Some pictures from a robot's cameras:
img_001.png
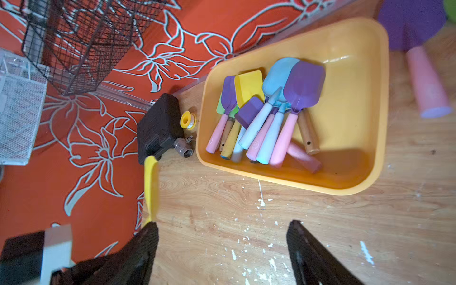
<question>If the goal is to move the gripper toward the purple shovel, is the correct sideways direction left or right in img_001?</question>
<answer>right</answer>
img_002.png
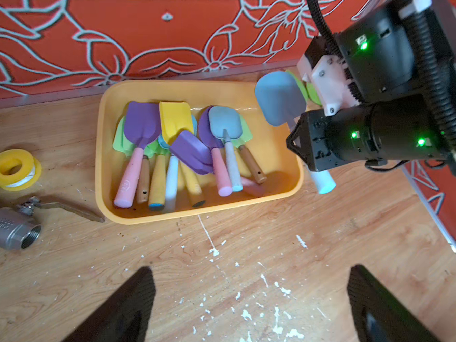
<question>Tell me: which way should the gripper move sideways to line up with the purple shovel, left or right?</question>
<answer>left</answer>
